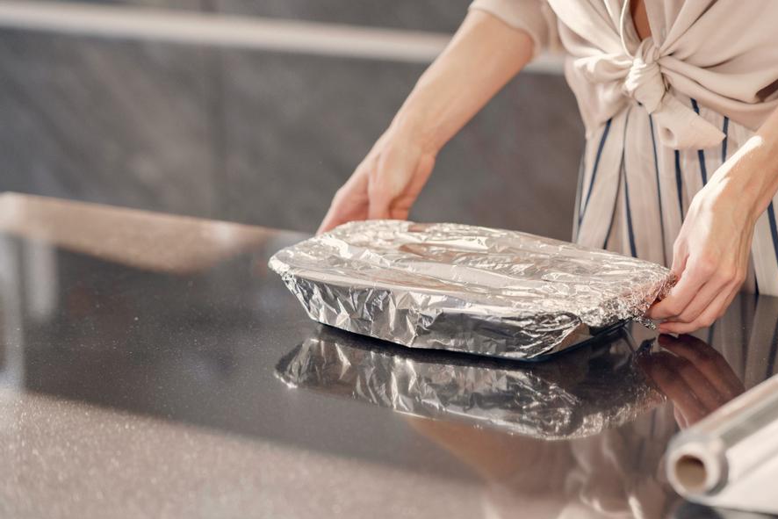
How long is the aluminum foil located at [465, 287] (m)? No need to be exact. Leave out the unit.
0.3
